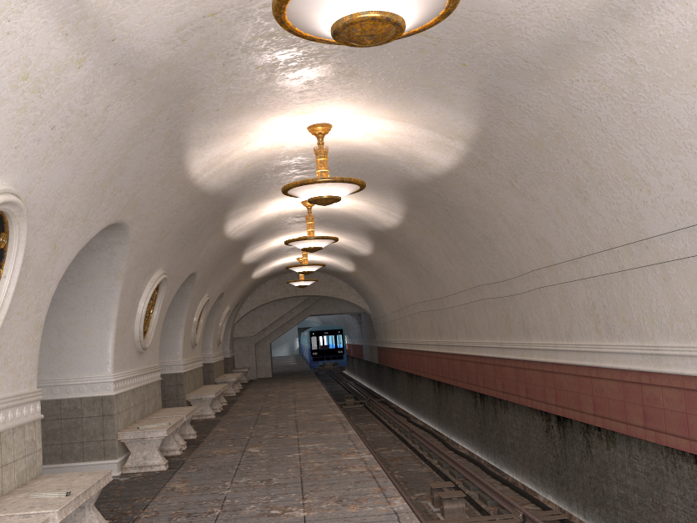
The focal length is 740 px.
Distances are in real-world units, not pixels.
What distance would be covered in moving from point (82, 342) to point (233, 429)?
4494mm

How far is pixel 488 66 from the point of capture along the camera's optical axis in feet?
20.9

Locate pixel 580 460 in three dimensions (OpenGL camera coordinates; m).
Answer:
(2.87, -2.46, -9.14)

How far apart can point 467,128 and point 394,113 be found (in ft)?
2.77

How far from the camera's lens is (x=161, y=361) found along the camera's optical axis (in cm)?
1492

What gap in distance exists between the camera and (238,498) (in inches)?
281

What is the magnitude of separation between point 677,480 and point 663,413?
64 centimetres

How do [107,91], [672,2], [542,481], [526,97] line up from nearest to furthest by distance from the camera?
[672,2] < [107,91] < [526,97] < [542,481]

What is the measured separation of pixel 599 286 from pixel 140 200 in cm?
495

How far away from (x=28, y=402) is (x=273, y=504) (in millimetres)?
2352

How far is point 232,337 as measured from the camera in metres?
27.9

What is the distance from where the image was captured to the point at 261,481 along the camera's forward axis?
7903 mm

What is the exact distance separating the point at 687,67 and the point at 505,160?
10.8ft

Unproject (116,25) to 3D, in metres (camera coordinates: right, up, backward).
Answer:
(-1.45, 1.48, -4.64)

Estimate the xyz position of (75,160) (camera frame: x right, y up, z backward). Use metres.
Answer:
(-2.11, 0.78, -5.69)

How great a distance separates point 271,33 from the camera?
595cm

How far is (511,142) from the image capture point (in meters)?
7.62

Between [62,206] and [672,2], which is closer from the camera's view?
[672,2]

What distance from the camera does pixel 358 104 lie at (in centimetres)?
809

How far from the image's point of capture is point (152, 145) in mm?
6904

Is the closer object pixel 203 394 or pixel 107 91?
pixel 107 91

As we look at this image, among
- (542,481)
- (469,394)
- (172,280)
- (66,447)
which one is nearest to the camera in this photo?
(66,447)

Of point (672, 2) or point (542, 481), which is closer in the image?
point (672, 2)
